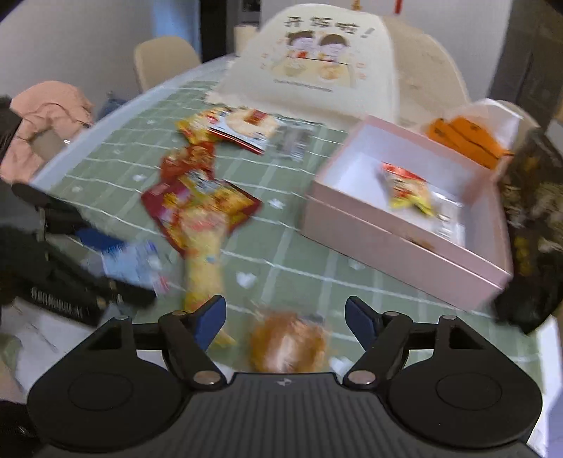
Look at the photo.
Input: The red-and-yellow packet at (x=406, y=187) vs the open pink box at (x=405, y=243): is the first one farther from the camera?
Output: Yes.
Input: How much deeper does the cream cartoon-printed cover at (x=316, y=67) sit in the image than point (x=225, y=246)? Round it.
Output: It's 16cm farther away.
Input: does point (x=352, y=174) exceed 20cm in distance from the camera
Output: Yes.
